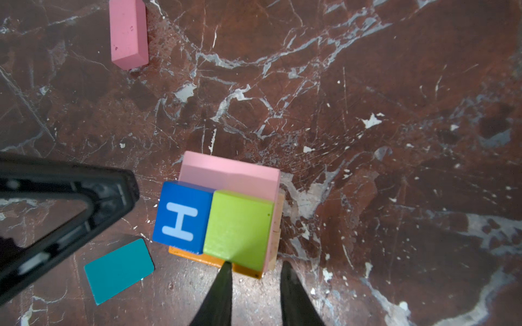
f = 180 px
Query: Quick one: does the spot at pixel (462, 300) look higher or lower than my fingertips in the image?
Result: In the image, the spot at pixel (462, 300) appears lower than the fingertips.
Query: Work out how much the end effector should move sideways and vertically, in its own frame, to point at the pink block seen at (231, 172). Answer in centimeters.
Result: Go 1.2 centimeters left and 3.5 centimeters up.
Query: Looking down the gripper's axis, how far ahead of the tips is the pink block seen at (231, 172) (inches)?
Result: Something like 1.3 inches.
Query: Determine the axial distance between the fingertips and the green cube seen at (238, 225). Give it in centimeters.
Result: That'd be 0.5 centimeters.
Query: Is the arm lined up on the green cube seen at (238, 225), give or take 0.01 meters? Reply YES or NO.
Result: NO
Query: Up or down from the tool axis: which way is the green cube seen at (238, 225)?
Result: It's up.
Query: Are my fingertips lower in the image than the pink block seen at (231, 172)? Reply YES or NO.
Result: YES.
